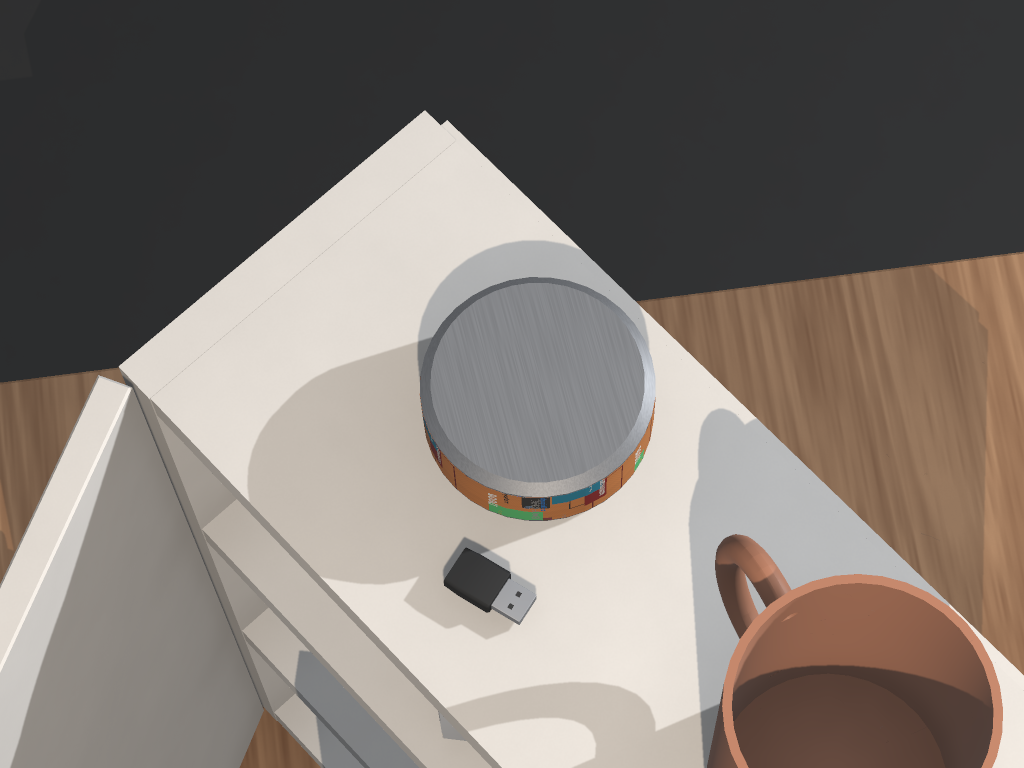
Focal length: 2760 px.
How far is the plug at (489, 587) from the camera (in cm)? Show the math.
Physical size: about 3.1 cm
Endpoints: (453, 565), (528, 610)
Size in pixels = sqrt((528 - 453)^2 + (610 - 565)^2) = 87 px
Distance from the camera = focal length * physical size / size in pixels = 2760 * 3.1 / 87 = 98.3 cm
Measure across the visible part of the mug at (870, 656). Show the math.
Physical size: about 8.1 cm
Endpoints: (734, 651), (991, 661)
Size in pixels = sqrt((991 - 734)^2 + (661 - 651)^2) = 257 px
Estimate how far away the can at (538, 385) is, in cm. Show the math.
Physical size: about 8.8 cm
Endpoints: (538, 277), (538, 520)
Size in pixels = 520 - 277 = 243 px
Distance from the camera = focal length * physical size / size in pixels = 2760 * 8.8 / 243 = 100.0 cm
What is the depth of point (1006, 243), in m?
2.401
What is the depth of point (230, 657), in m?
1.351
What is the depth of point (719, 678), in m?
0.983
